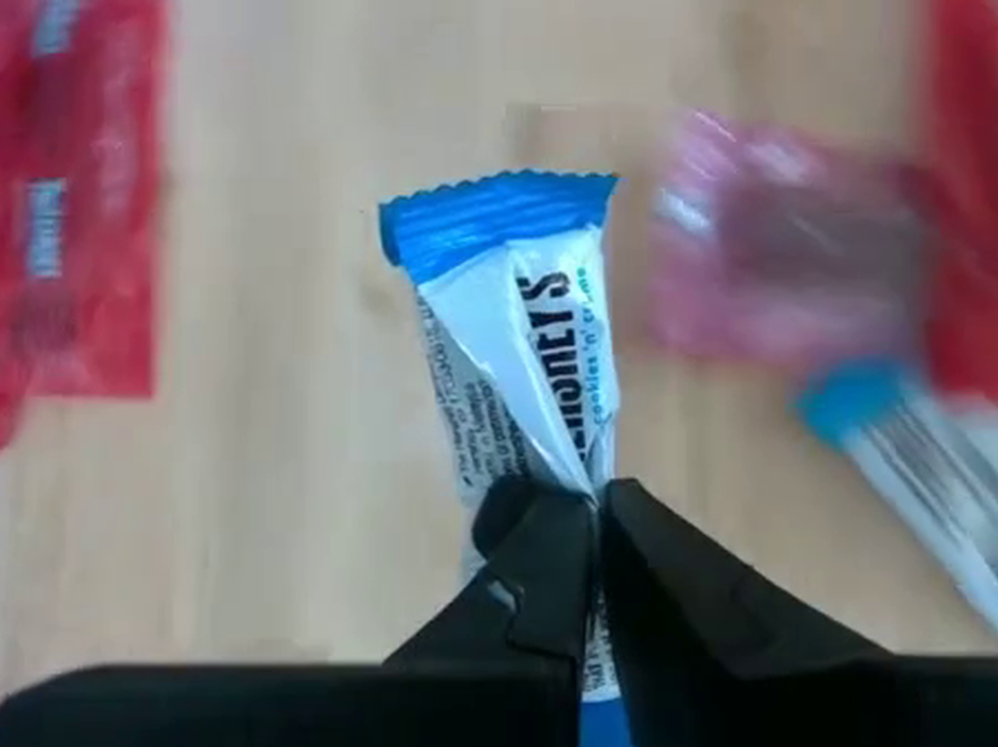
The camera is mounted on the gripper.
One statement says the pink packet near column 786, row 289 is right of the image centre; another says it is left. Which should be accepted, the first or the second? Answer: the first
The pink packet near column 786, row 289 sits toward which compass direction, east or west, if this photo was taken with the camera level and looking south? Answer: west
